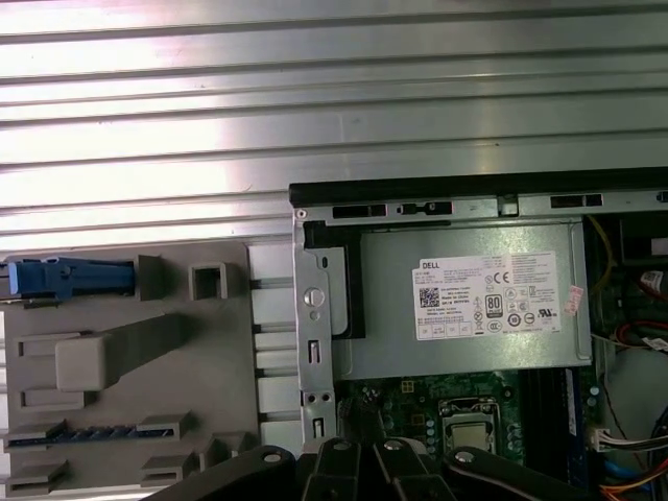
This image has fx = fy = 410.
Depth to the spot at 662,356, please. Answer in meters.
0.362 m
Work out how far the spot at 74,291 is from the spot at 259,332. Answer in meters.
0.156 m
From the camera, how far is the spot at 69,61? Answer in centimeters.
37.2 cm
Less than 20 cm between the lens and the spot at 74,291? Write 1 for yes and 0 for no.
0
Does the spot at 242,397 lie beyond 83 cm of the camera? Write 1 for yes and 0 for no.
0
